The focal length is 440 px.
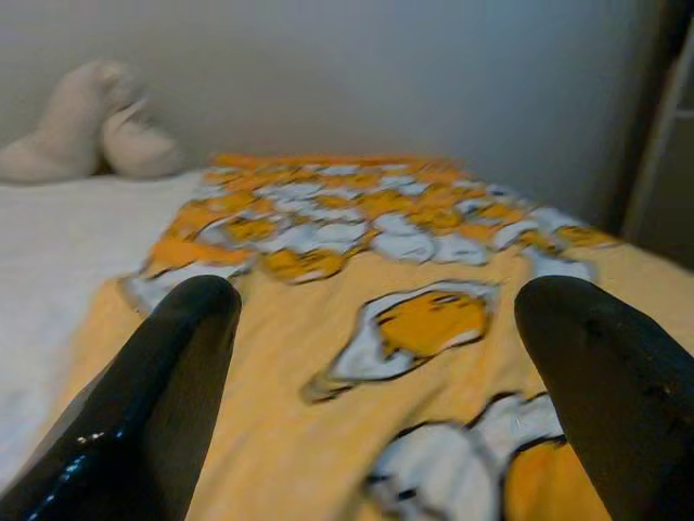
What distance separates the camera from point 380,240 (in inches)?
29.60

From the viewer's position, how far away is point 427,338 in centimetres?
46.3

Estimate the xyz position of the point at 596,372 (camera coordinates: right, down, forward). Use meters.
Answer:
(0.043, 0.020, 0.075)

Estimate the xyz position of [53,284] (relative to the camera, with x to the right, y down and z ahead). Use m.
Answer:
(-0.404, 0.038, 0.610)

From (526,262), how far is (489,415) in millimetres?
326

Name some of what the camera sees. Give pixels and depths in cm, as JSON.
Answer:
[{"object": "blanket", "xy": [413, 327], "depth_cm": 48.2}]

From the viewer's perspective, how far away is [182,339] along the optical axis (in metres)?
0.071

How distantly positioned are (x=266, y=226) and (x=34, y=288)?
36.3 centimetres

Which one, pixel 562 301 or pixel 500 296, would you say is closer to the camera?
pixel 562 301

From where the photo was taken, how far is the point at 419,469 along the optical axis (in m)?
0.315

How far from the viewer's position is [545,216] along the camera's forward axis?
86.3 centimetres

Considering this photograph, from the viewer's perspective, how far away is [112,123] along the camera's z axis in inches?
46.88

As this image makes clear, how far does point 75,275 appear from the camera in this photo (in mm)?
637

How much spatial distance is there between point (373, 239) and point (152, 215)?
0.469m

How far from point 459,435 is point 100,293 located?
36.3cm

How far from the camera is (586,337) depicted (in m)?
0.077

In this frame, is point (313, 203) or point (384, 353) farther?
point (313, 203)

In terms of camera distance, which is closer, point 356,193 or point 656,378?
point 656,378
